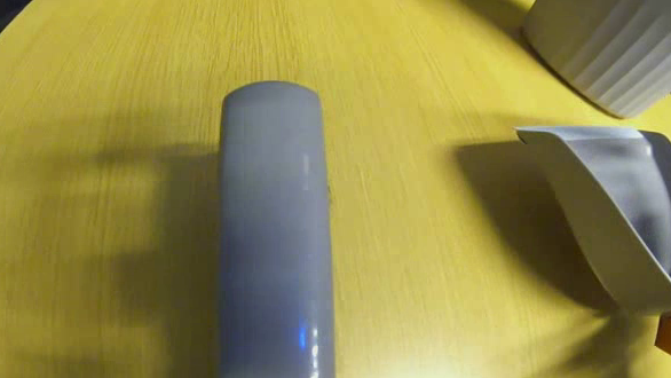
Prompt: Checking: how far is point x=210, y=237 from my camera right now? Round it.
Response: Around 17 cm.

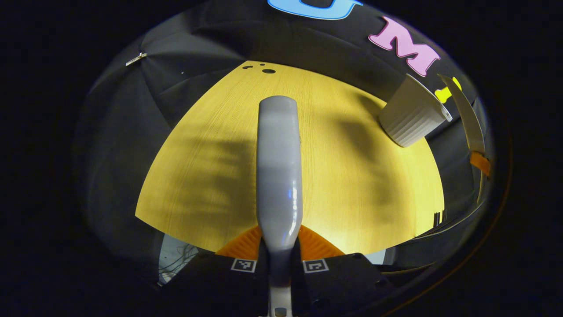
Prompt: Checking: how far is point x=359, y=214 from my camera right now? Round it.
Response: Around 23 cm.

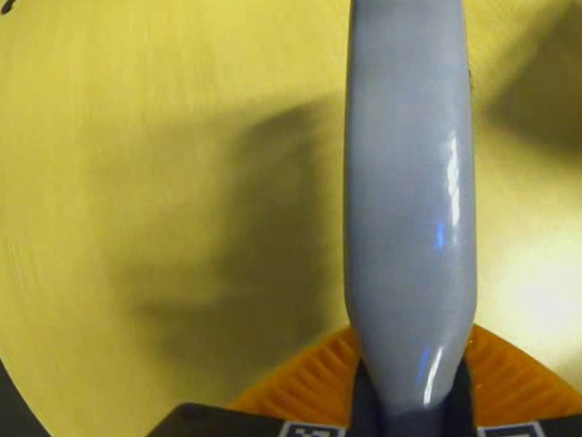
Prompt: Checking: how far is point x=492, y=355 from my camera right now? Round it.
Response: Around 11 cm.

